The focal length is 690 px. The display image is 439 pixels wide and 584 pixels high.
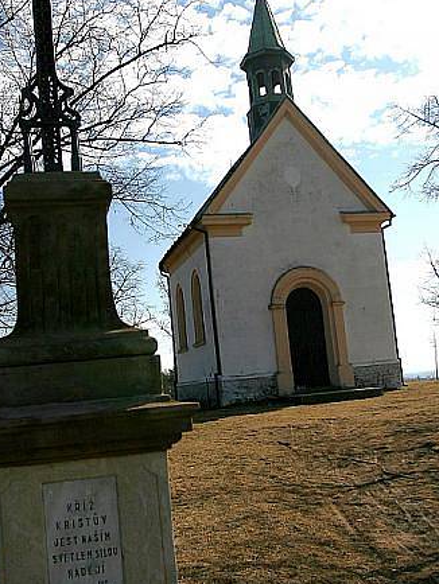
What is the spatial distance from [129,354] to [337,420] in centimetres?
1053

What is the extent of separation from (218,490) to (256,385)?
1076 cm

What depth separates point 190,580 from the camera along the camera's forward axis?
665 centimetres

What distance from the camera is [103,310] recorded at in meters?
4.17

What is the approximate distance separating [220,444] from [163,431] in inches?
358

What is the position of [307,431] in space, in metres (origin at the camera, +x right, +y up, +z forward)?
(1.62, -2.57, 12.80)

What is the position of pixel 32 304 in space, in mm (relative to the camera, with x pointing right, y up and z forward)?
(-1108, -76, 4077)

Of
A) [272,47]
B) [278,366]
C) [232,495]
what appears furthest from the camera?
[272,47]

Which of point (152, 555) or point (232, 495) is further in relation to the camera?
point (232, 495)

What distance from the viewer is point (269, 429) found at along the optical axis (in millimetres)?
13561

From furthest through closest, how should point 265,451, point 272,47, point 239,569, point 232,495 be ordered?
point 272,47 → point 265,451 → point 232,495 → point 239,569

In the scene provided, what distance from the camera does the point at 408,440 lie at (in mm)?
11107

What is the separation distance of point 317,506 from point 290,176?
47.5 ft

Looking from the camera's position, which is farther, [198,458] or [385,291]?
[385,291]

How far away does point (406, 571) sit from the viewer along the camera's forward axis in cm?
654

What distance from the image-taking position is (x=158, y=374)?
157 inches

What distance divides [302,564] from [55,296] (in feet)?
13.8

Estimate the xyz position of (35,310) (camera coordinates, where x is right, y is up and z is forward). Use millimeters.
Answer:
(-1091, -108, 4073)

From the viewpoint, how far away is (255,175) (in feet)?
70.0

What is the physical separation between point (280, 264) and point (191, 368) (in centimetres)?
540

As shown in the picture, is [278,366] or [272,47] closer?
[278,366]

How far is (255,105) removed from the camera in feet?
86.5

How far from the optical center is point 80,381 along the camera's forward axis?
3881 millimetres
